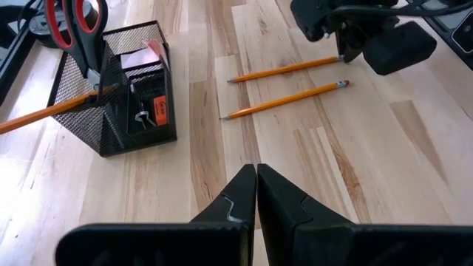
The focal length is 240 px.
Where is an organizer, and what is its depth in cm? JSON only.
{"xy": [100, 122], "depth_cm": 27.6}
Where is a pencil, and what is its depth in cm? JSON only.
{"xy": [341, 84], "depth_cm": 34.2}
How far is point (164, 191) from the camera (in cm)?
29.0
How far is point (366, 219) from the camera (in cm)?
24.9
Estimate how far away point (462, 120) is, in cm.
29.6
